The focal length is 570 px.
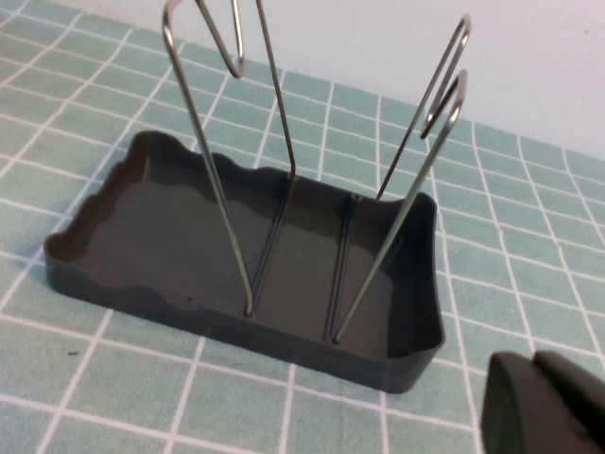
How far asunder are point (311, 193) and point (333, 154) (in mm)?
100

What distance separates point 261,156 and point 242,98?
0.102 m

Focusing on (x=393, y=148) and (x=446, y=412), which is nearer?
(x=446, y=412)

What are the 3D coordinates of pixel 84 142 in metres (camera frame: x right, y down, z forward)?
(-0.170, -0.076, 0.453)

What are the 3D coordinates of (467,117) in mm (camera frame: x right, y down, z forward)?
(200, -146, 692)

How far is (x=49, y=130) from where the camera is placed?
1.487 ft

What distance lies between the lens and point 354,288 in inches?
16.07

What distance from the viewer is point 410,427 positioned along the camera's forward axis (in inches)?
12.73

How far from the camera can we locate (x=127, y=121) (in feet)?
1.619

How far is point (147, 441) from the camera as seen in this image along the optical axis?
27.6 cm

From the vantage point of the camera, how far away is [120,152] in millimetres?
457

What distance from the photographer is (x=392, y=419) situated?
324 mm

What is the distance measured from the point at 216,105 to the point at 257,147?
0.073 meters

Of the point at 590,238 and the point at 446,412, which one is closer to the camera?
the point at 446,412

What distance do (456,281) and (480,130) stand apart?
0.993ft

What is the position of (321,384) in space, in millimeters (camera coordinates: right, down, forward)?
(12, 83, 328)

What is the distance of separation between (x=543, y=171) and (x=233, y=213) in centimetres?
38.7

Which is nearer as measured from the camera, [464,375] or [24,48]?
[464,375]

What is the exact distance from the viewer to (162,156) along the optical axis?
0.456m

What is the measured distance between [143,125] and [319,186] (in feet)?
0.543

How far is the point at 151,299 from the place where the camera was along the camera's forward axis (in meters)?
0.318
